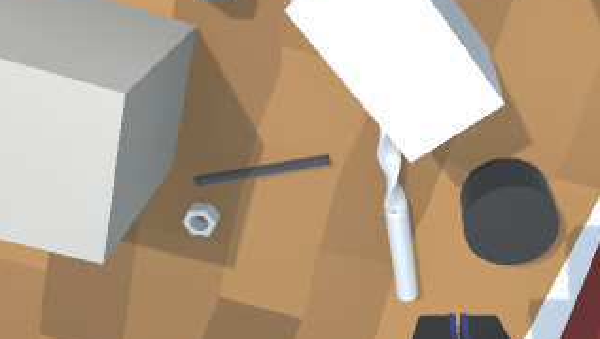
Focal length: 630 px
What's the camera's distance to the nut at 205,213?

216 mm

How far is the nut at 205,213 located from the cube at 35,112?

74 mm

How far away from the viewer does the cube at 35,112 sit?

153 mm

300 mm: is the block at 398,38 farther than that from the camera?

No

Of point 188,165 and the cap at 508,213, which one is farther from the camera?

Point 188,165

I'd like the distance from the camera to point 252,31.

187 mm

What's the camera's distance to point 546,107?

182 mm

